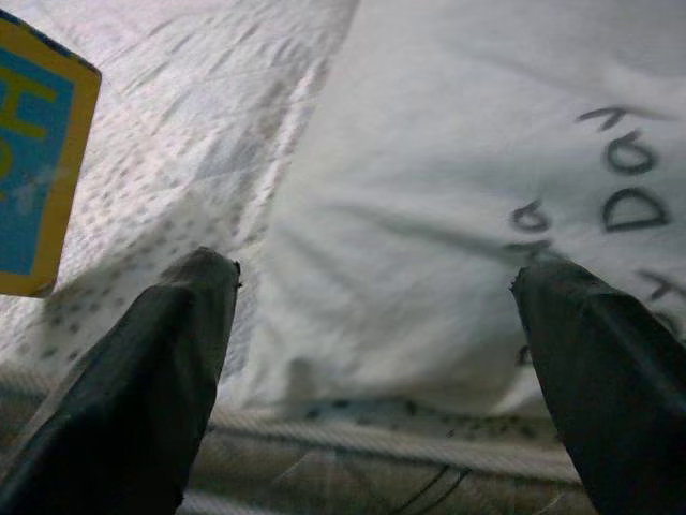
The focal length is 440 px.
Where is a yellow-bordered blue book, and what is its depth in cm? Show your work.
Position in the image: (48, 85)
Endpoints: (50, 40), (50, 292)
Size in pixels = 292 - 40 = 252 px
Physical size ≈ 16.4 cm
Distance from the camera = focal length × physical size / size in pixels = 440 × 16.4 / 252 = 28.6 cm
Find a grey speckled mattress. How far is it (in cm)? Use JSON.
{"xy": [212, 85], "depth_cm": 55.4}
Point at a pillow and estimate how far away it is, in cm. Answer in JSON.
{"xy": [489, 136], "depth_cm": 19.4}
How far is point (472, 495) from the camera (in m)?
0.224
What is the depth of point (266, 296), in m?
0.247
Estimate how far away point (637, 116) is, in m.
0.174
